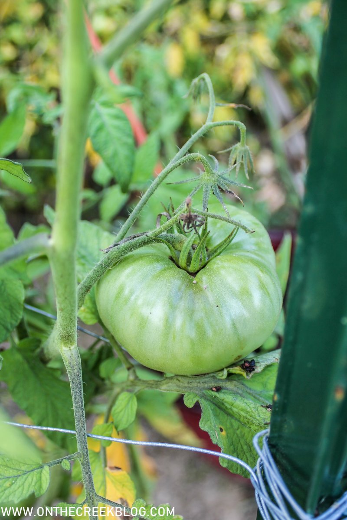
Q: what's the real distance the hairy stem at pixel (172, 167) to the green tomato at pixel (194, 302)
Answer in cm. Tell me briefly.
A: Roughly 7 cm in a straight line.
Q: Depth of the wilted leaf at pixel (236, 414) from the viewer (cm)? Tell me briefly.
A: Somewhere near 36 cm.
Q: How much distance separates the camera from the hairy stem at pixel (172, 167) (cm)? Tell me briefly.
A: Estimated at 33 cm.
